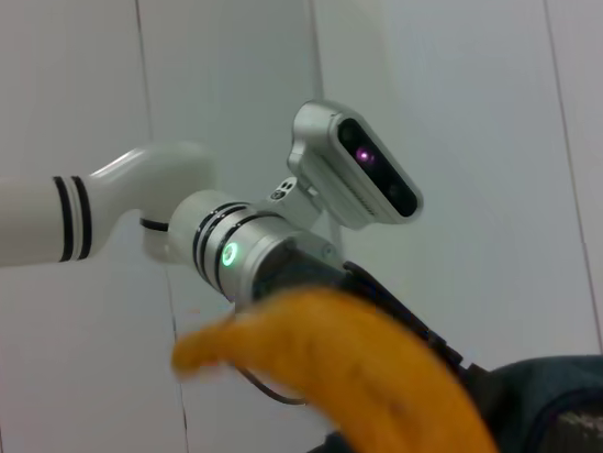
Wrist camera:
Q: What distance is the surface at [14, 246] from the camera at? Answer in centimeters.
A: 40
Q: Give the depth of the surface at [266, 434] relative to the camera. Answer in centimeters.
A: 136
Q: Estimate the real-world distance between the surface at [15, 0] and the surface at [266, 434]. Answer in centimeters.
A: 99
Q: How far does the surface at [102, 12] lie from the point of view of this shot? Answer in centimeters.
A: 134
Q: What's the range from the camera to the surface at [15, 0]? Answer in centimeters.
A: 131
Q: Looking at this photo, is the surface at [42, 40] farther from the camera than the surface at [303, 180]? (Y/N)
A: Y
